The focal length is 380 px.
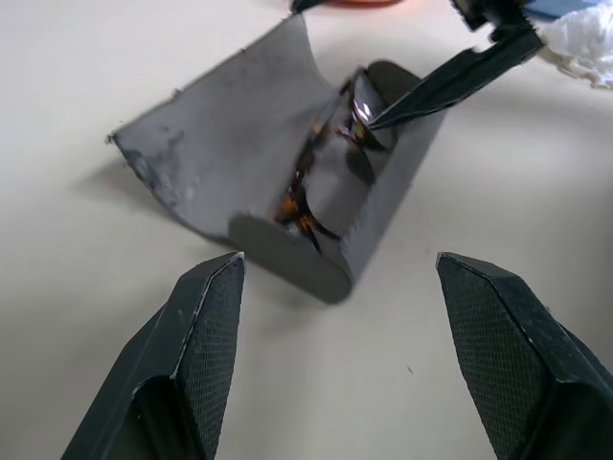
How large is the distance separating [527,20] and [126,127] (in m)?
0.17

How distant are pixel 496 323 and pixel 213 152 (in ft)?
0.51

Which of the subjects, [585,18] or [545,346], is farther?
[585,18]

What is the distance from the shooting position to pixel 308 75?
9.57 inches

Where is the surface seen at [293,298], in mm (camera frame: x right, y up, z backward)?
(-5, -28, -157)

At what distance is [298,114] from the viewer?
0.23 m

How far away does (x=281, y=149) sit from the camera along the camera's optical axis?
0.21 m

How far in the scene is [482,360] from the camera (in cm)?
7.9

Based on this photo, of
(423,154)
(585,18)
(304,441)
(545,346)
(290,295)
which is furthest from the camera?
(585,18)

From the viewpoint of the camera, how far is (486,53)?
0.16m

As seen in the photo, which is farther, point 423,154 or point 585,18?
point 585,18

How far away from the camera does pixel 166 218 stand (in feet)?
0.57

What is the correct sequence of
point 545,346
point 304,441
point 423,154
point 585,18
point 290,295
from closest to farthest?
1. point 545,346
2. point 304,441
3. point 290,295
4. point 423,154
5. point 585,18

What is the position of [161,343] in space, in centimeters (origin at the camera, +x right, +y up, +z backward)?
(-2.4, -1.9, -6.3)

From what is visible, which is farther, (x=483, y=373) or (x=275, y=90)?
(x=275, y=90)

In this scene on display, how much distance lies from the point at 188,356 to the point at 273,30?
0.20 metres

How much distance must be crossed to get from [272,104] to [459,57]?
4.01 inches

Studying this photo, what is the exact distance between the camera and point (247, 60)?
0.646 feet

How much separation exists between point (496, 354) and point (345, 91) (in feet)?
0.59

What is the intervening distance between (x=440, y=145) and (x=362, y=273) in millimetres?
110

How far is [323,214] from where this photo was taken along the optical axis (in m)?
0.16

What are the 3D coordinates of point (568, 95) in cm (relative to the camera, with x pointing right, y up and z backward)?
(20.6, 10.7, -29.5)

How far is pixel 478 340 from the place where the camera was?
0.263 ft
